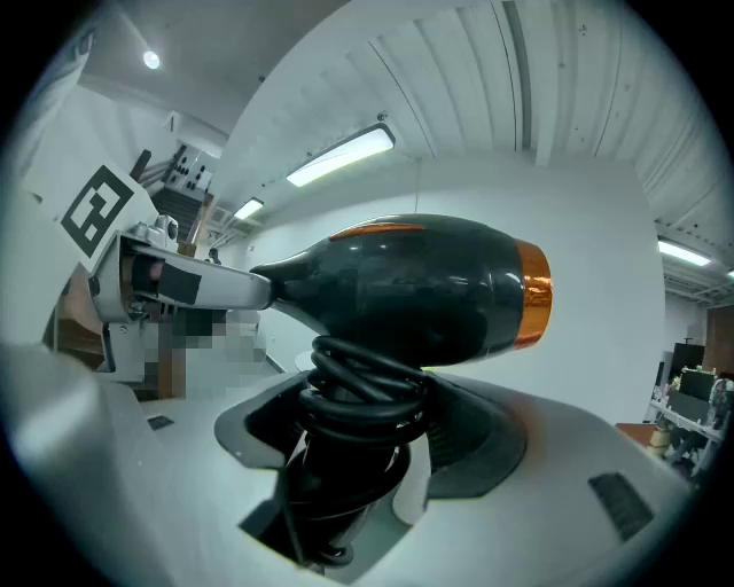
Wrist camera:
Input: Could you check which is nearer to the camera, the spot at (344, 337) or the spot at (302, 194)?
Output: the spot at (344, 337)
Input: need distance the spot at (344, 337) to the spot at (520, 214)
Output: 1.4 metres
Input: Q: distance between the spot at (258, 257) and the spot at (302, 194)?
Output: 1.7 metres
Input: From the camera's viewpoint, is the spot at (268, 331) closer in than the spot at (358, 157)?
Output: no
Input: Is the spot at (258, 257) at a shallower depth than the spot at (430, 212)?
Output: no
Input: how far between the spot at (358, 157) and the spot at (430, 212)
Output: 0.7 metres
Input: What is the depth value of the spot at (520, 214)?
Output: 0.9 metres
